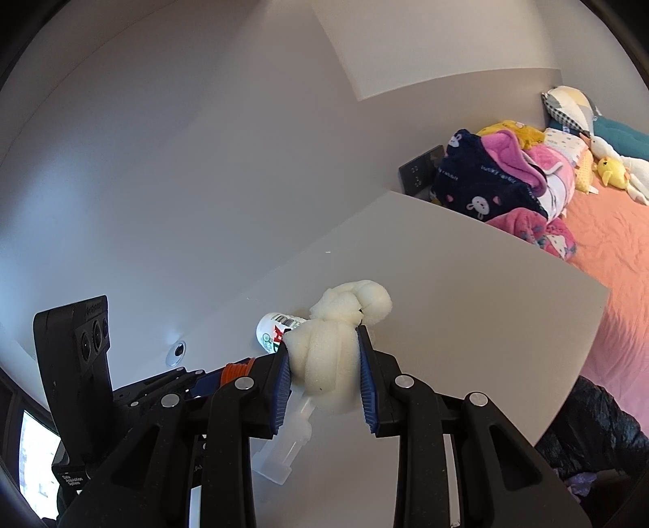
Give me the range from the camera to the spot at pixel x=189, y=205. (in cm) 36.5 centimetres.
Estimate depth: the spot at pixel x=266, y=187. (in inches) 16.4 inches.
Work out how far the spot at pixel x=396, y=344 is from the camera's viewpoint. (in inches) 10.9 inches.
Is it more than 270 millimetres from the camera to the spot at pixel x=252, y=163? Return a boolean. True
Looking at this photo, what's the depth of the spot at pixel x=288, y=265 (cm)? 48.0 centimetres.
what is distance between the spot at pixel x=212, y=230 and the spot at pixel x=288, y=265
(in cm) 16.1 centimetres.
